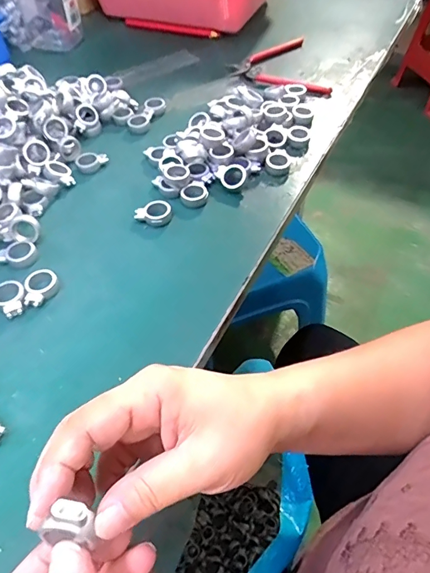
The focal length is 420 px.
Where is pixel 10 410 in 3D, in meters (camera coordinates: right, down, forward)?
(-0.138, 0.084, 0.286)

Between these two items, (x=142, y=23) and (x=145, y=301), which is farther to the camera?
(x=142, y=23)

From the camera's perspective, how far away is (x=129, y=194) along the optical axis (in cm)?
42.4

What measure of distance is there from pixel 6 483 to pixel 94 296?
5.72 inches

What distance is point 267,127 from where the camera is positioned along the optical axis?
471mm

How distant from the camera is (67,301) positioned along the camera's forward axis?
0.343m

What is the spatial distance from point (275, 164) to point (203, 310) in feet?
0.615

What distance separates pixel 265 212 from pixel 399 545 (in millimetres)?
283

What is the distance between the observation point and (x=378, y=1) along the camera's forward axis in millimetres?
691

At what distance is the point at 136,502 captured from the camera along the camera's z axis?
0.187m

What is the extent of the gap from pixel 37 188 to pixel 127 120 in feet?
0.495

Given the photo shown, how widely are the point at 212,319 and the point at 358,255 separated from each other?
1.121m

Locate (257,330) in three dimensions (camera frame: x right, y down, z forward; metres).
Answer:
(0.116, 0.123, 1.169)

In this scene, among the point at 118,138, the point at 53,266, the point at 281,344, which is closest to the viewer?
the point at 53,266

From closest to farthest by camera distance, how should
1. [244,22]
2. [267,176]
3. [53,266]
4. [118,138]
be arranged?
1. [53,266]
2. [267,176]
3. [118,138]
4. [244,22]

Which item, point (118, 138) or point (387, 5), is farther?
point (387, 5)

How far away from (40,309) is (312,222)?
4.023 ft

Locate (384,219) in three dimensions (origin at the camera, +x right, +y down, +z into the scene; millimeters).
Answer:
(563, -223, 1402)

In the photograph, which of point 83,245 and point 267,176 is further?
point 267,176

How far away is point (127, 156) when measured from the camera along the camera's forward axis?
0.461 m

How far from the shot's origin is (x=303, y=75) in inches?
22.38

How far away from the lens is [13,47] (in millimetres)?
633

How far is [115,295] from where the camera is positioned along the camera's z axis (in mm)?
346
